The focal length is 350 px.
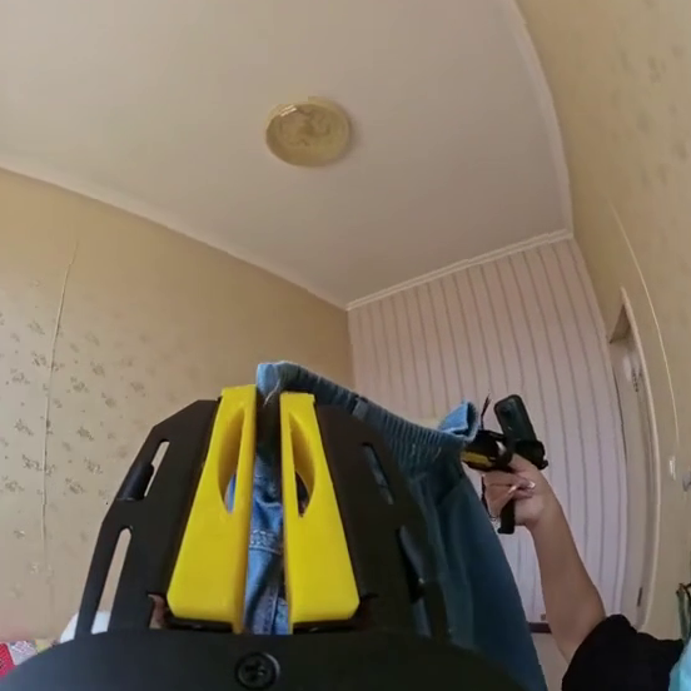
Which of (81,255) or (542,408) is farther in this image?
(542,408)

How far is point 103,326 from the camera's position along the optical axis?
150.6 centimetres

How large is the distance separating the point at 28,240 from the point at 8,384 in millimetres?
720

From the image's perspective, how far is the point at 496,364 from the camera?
2.466 meters

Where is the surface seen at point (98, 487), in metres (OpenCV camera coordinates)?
(-1.153, 0.654, 1.306)

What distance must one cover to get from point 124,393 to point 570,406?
2687 millimetres

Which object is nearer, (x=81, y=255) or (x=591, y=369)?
(x=81, y=255)

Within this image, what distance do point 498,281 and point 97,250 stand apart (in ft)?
8.679

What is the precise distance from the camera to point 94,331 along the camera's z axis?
4.796ft

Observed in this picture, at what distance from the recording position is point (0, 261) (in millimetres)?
1107

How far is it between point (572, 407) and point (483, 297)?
1.005 metres

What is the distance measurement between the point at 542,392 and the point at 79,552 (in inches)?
112.82

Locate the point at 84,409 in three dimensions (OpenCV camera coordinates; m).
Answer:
(-1.215, 0.275, 1.345)

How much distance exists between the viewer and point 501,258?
8.599ft

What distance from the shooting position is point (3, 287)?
1107 millimetres

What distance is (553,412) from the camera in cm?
218.7

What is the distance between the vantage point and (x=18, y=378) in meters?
1.109

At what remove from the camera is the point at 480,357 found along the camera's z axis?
2.544 m

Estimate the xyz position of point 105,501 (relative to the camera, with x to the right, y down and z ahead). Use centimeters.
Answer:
(-112.7, 72.8, 131.6)

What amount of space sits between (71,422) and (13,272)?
786 mm
